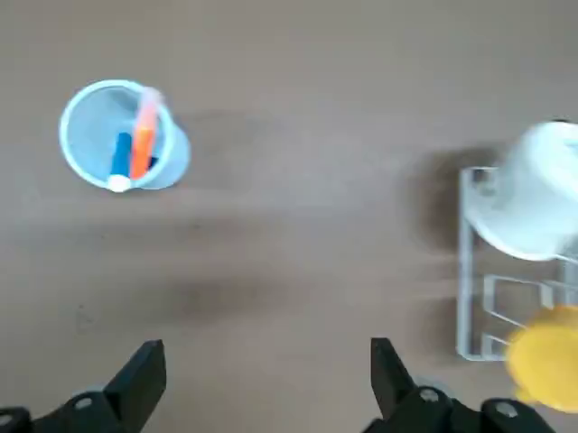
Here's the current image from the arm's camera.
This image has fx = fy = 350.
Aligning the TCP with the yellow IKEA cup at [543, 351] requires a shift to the right.
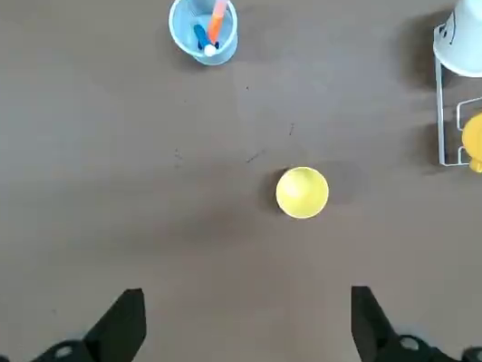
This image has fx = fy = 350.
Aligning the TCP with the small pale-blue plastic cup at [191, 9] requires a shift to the left.
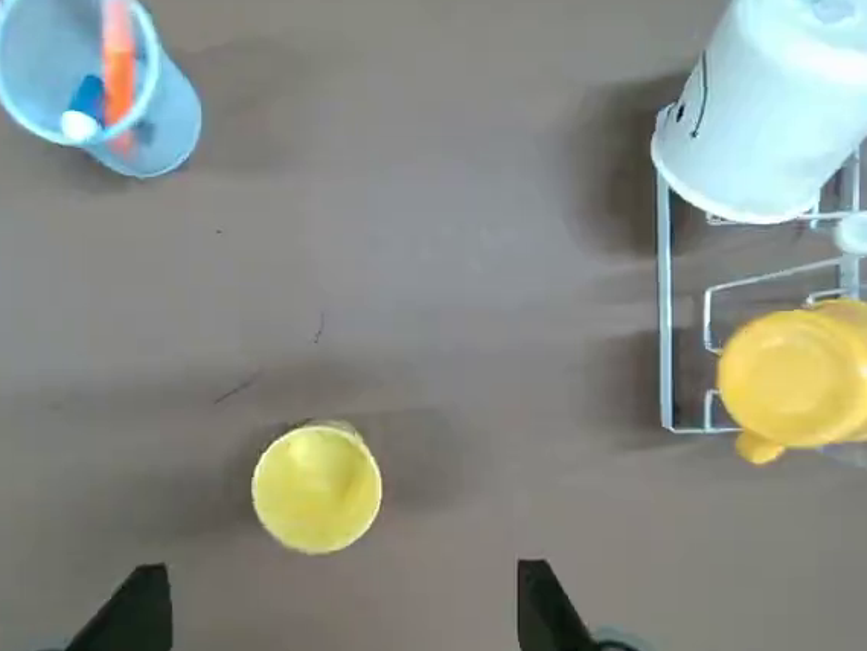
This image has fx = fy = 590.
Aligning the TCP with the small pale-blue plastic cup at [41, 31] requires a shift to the left.
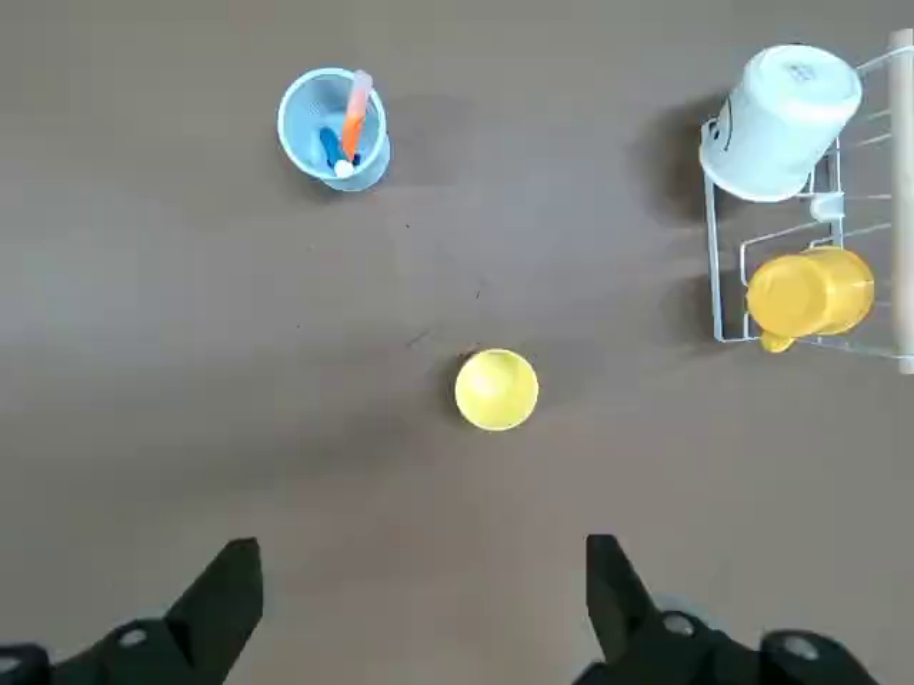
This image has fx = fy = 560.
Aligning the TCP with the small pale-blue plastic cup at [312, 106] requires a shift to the left.
